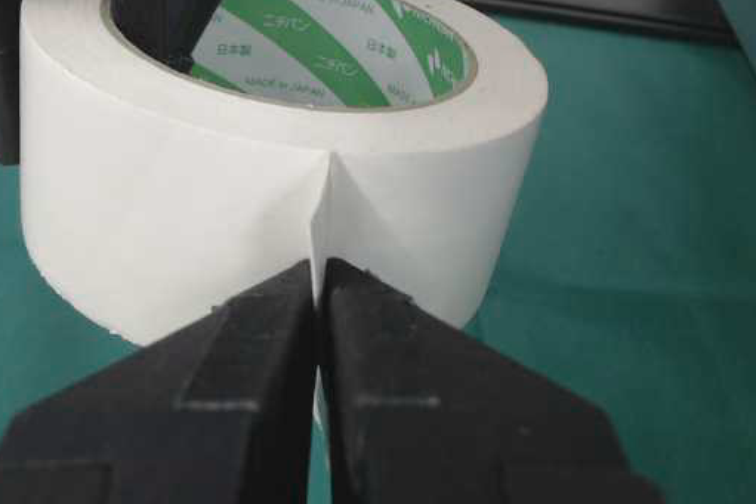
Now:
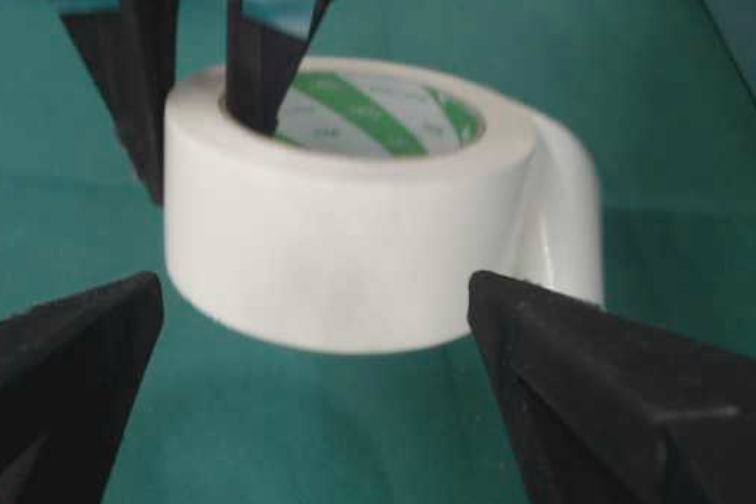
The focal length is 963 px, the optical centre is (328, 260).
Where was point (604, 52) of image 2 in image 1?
[654, 127]
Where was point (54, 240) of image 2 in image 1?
hidden
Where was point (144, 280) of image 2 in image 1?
on the gripper
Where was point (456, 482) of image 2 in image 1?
out of view
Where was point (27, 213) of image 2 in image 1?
hidden
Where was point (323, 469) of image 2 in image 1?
out of view
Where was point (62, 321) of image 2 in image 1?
on the gripper
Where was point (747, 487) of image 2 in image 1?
on the gripper
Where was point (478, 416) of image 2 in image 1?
out of view
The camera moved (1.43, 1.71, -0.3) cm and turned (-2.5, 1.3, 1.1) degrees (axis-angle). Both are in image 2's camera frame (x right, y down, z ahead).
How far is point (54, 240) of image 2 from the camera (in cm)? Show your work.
In image 1: hidden, so can't triangulate
Depth ≈ 39.2 cm
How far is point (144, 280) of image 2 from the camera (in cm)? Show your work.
In image 1: it moves with the camera, so can't triangulate
Depth ≈ 14.7 cm
